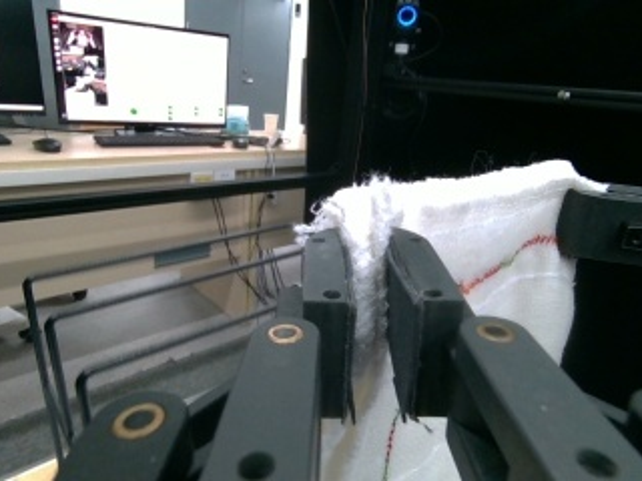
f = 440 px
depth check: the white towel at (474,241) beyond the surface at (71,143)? no
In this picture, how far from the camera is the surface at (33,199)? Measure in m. 0.90 m
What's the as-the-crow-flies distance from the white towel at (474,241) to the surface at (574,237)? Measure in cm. 5 cm
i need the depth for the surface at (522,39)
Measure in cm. 114 cm
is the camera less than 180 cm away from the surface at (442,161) yes
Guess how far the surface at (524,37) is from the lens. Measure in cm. 114 cm
